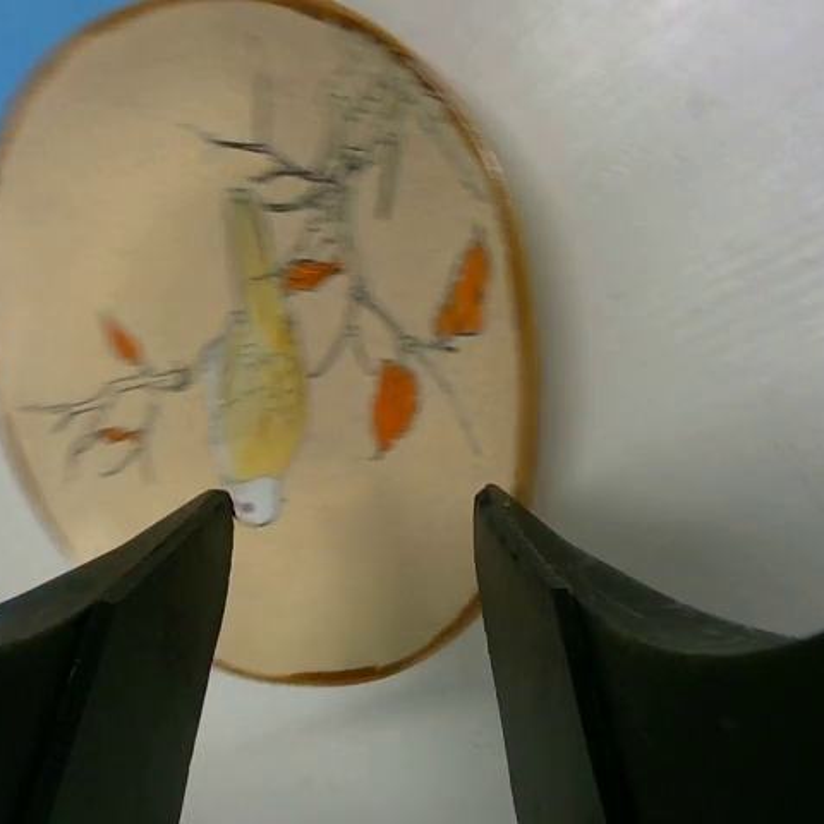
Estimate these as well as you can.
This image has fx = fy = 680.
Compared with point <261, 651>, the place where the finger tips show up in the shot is higher.
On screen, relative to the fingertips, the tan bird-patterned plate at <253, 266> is higher.
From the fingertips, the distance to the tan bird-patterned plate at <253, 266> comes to 89 mm.
